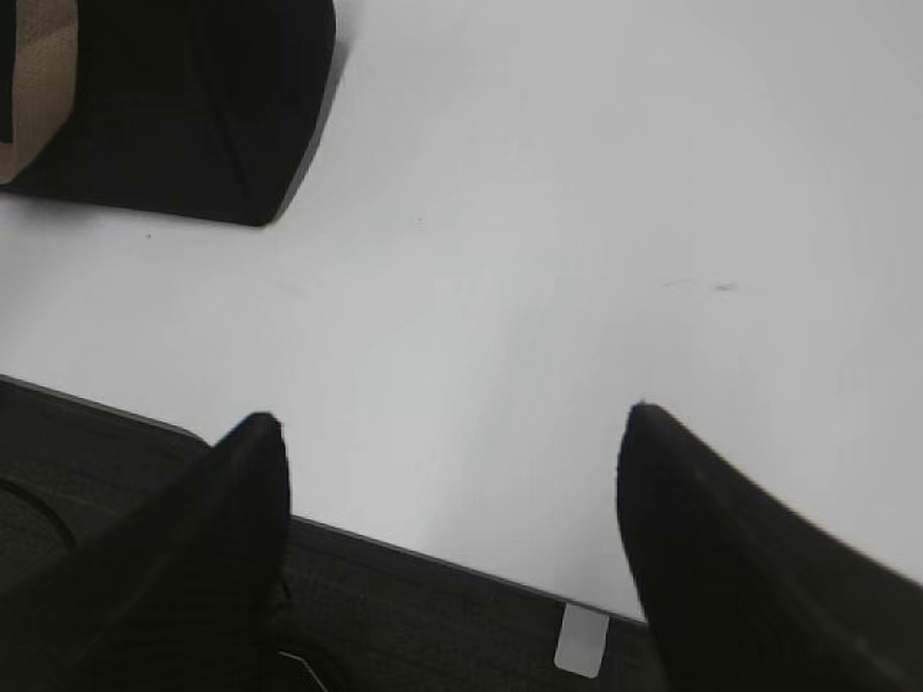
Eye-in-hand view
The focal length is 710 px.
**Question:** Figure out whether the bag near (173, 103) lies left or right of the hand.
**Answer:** Left.

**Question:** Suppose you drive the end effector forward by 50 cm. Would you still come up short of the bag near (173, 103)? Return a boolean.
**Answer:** False

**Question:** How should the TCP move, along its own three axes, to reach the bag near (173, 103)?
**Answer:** Left 12.5 cm, up 2.8 cm, forward 24.2 cm.

